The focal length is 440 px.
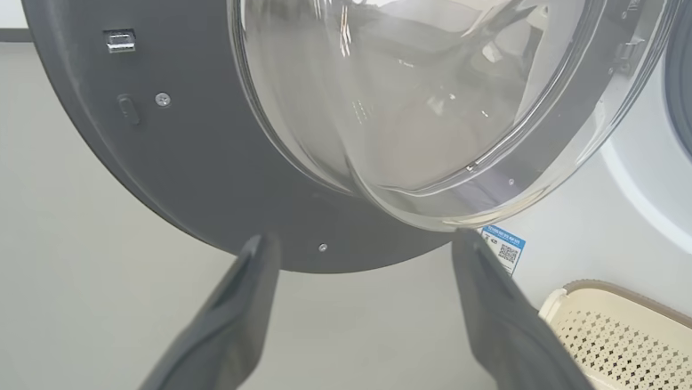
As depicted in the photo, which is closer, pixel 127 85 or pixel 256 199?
pixel 127 85

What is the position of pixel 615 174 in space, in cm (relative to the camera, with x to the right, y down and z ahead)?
(30.3, -2.3, 46.8)

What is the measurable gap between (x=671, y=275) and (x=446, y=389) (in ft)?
0.989

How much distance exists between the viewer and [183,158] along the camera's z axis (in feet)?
0.780

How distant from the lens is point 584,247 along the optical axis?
53.7 centimetres

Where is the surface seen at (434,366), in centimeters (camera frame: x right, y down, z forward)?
(11.7, 22.5, 57.9)

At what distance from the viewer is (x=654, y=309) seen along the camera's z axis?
506 mm

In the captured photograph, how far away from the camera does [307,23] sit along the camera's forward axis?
0.708ft

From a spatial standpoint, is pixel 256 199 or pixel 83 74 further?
pixel 256 199

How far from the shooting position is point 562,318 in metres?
0.550

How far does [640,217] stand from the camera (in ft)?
1.547

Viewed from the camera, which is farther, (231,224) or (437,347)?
(437,347)

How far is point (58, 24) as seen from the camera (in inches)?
7.01

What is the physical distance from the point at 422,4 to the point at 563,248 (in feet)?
1.486

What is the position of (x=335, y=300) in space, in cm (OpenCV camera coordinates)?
(-1.4, 15.7, 66.3)

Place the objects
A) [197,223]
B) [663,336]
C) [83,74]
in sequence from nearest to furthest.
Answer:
[83,74] → [197,223] → [663,336]

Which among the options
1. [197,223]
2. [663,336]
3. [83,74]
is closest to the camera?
[83,74]

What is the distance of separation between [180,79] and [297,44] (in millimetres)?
60

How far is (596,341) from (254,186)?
1.730 feet

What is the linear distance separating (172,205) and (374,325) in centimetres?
43.8

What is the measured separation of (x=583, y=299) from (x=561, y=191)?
142mm

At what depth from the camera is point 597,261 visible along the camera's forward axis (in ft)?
1.756

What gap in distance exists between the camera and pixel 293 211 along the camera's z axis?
0.291m
